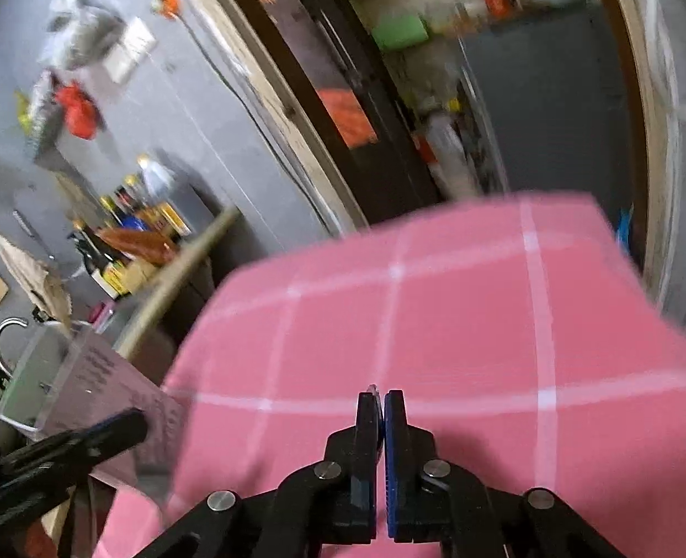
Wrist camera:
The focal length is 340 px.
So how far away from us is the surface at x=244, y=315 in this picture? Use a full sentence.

The image puts the surface at x=244, y=315 at a depth of 33.7cm.

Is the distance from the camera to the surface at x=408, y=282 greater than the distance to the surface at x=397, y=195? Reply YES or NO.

NO

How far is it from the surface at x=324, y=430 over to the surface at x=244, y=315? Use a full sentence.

The actual distance between the surface at x=324, y=430 and the surface at x=244, y=315 is close to 17.4cm.

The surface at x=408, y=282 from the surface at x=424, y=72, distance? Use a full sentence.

The actual distance between the surface at x=408, y=282 and the surface at x=424, y=72 is close to 172.7cm.

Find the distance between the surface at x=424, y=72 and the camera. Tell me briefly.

The surface at x=424, y=72 appears at a camera distance of 151.9cm.

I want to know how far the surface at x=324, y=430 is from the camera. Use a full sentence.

Relative to the camera, the surface at x=324, y=430 sits at a depth of 19.9cm.

